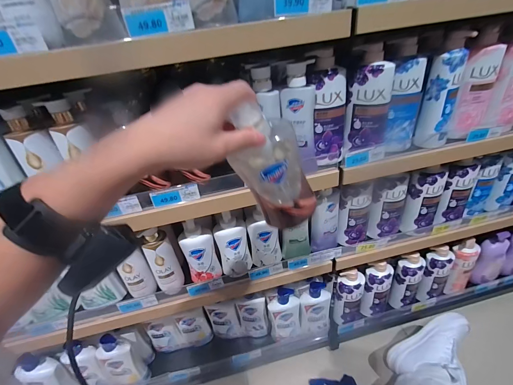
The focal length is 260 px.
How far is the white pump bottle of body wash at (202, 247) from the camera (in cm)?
70.7
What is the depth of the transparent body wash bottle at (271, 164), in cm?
34.2
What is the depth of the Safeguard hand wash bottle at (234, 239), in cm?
71.6
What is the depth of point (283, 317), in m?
0.86
